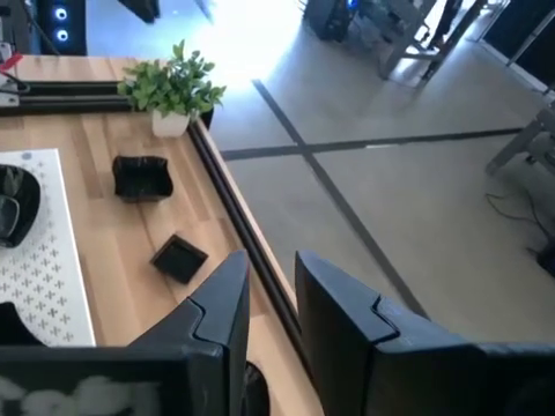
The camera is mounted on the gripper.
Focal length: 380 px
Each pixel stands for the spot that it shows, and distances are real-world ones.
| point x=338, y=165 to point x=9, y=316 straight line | 2.17m |
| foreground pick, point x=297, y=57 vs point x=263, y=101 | point x=263, y=101 |
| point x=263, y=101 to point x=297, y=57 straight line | 0.87m |
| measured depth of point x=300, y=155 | 2.26m |
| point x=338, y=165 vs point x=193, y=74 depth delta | 1.70m |
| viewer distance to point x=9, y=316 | 0.25m |
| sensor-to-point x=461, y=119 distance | 3.32m |
